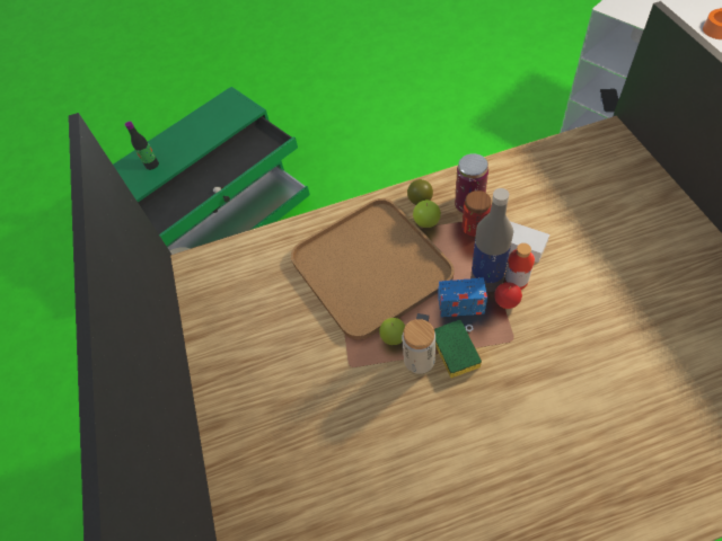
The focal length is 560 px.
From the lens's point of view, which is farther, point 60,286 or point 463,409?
point 60,286

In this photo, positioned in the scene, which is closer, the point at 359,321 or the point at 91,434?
the point at 91,434

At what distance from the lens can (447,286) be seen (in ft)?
4.054

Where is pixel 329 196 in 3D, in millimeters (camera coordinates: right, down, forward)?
(-153, -364, 2764)

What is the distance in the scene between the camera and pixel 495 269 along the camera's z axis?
122.5 cm

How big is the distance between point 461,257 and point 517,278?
6.13 inches

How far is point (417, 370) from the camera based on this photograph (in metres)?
1.187

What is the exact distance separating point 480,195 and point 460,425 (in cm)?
53.3

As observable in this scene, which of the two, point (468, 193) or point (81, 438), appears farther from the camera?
point (468, 193)

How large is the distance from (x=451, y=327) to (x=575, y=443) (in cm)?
33.5

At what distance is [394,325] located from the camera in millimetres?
1216

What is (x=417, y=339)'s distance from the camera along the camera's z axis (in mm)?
1105

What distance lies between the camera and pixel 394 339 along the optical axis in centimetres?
121.3

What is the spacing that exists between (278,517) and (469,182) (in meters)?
0.840

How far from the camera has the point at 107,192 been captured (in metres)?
1.094

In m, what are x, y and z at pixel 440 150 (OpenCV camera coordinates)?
(0.406, -0.614, 2.864)

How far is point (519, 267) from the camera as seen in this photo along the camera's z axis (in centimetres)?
122.5
